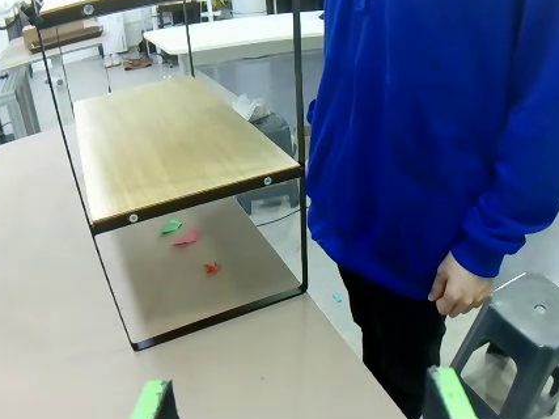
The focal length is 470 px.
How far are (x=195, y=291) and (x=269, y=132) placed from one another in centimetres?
176.3

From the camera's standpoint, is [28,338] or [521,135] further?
[28,338]

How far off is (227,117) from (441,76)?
10.32 inches

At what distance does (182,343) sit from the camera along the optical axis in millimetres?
479

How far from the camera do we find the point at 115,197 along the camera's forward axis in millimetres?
422

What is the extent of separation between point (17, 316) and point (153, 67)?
507.9 centimetres

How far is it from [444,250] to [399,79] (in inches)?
8.94

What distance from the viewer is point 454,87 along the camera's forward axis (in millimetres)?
482

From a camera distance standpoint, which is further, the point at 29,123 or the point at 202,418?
the point at 29,123

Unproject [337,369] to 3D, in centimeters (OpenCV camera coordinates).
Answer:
(5.7, 15.7, 44.3)

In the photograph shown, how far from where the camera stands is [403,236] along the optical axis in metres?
0.615

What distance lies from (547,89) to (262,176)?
0.303 metres

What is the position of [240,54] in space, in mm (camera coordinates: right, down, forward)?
(-156, -623, 1817)

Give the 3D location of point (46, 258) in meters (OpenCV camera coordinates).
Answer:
(-0.336, 0.065, 0.620)

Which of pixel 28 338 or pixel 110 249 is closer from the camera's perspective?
pixel 28 338

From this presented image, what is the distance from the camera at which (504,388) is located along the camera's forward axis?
129.9 centimetres

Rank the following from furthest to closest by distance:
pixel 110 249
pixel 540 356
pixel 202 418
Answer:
pixel 540 356 → pixel 110 249 → pixel 202 418

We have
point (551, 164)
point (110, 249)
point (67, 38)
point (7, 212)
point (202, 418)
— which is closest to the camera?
point (202, 418)

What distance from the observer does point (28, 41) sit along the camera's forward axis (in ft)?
7.387

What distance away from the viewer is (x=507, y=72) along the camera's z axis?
1.471 ft

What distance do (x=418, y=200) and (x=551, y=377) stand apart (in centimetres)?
106.7

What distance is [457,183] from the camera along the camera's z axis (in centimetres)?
53.4

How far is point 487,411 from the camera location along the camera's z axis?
1232 mm
